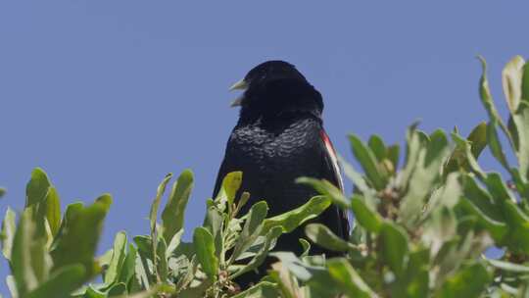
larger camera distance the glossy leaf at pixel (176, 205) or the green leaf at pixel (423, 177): glossy leaf
